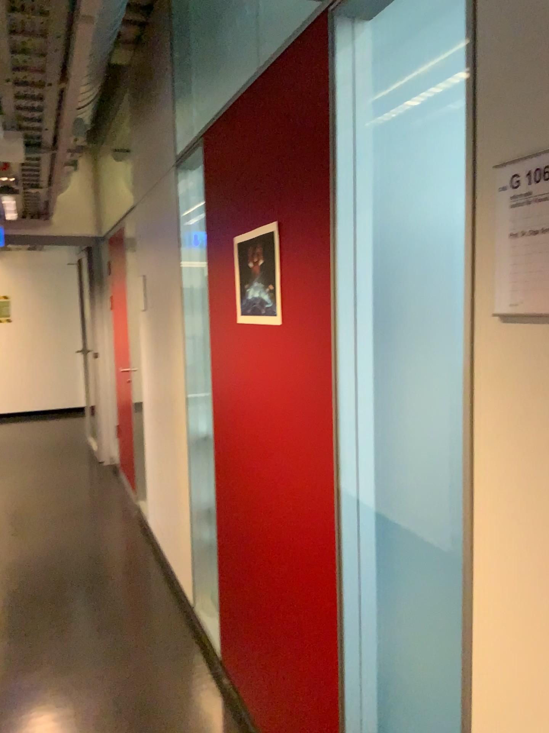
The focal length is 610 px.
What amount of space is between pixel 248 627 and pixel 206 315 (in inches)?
50.1

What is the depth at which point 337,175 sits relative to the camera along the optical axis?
1.38 metres

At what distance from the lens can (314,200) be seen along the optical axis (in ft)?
4.68

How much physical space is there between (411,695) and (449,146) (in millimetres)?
1134

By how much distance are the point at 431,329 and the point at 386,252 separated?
0.24 metres

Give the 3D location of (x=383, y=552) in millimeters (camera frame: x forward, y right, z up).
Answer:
(1401, 252, -445)

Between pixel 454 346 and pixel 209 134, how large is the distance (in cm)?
140

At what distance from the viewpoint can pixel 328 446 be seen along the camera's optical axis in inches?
58.5

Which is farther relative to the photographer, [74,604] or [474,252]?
[74,604]

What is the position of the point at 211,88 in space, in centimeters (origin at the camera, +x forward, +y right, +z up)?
(280, -28, 123)

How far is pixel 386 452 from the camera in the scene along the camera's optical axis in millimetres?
1383

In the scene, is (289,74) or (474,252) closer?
(474,252)

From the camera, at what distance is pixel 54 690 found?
242 centimetres

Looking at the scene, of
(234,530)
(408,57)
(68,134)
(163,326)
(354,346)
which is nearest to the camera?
(408,57)

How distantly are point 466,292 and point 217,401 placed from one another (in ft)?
4.67

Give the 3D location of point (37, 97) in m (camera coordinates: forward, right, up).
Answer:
(2.23, -0.86, 0.95)

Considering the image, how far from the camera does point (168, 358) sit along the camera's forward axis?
3264 mm

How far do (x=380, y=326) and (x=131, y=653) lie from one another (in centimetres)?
208

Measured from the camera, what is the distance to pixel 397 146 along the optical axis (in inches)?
50.3

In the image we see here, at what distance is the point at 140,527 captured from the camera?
407 cm

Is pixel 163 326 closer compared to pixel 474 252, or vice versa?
pixel 474 252

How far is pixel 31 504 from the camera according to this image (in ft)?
15.3

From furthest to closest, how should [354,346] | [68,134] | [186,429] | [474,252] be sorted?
[68,134] > [186,429] > [354,346] > [474,252]
